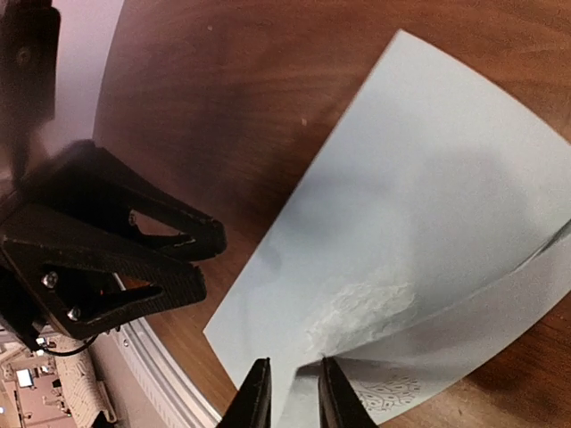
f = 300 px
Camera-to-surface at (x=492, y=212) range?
3.5 inches
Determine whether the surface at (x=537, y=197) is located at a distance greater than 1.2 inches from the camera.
yes
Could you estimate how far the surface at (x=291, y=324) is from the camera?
5.8 inches
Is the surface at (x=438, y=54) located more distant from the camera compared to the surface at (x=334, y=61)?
no
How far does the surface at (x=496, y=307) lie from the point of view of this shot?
3.4 inches
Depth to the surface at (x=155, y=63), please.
10.3 inches
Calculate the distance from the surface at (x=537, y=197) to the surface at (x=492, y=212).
0.7 inches
